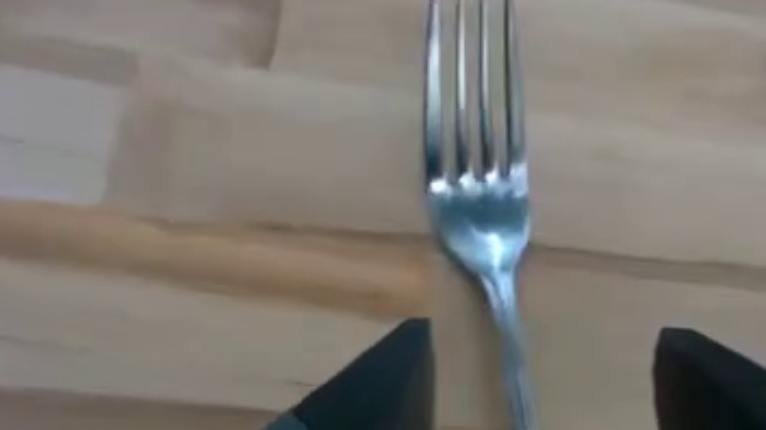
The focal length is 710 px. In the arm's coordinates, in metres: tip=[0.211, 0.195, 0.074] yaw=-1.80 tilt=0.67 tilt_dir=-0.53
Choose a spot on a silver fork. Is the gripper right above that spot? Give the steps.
Silver fork: pixel (480, 203)
Where the gripper would land: (452, 388)
Error right in the picture ≈ 0.006 m
Error up in the picture ≈ 0.049 m
Picture right, in the arm's axes = (cos(yaw), sin(yaw)) = (cos(-1.80), sin(-1.80)) = (-0.227, -0.974)
Picture up, in the arm's axes = (-sin(yaw), cos(yaw)) = (0.974, -0.227)
Move = error right × picture right + error up × picture up = 0.006 × (-0.227, -0.974) + 0.049 × (0.974, -0.227) = (0.046, -0.017) m
New position = tip + move = (0.211, 0.195) + (0.046, -0.017) = (0.257, 0.178) m
Length of the move = √(0.046² + (-0.017)²) = 0.049 m
Lined up (within 0.02 m)? 0.049 ≥ 0.02, so no
